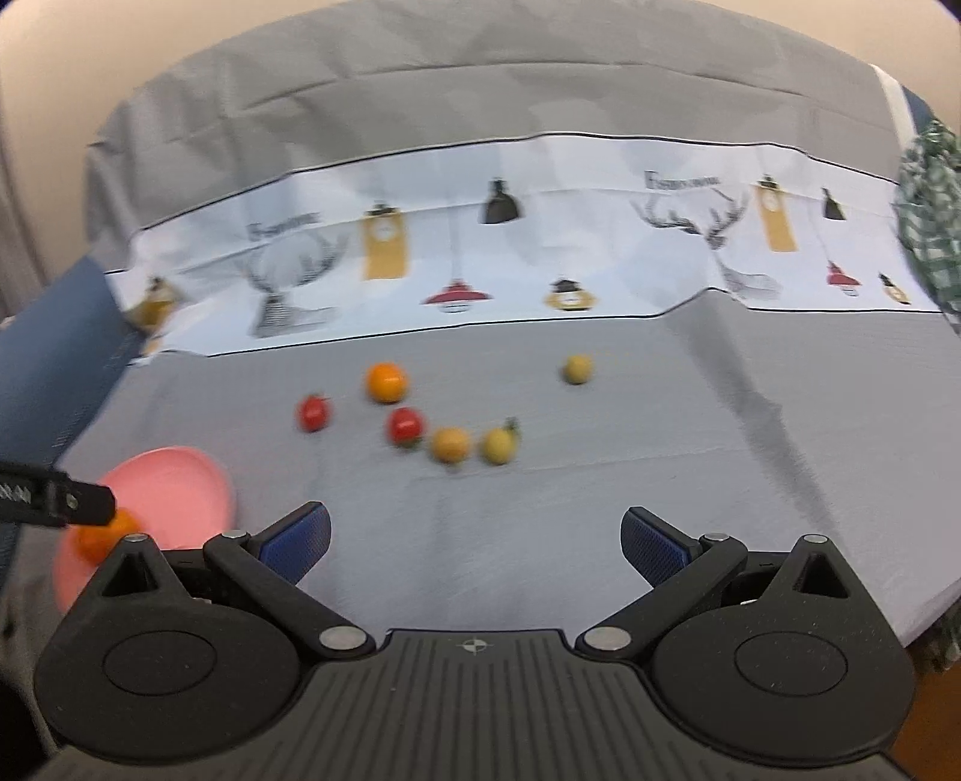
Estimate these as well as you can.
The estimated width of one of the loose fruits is 3.2cm.
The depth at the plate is 33.5cm.
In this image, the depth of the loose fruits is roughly 34.8cm.
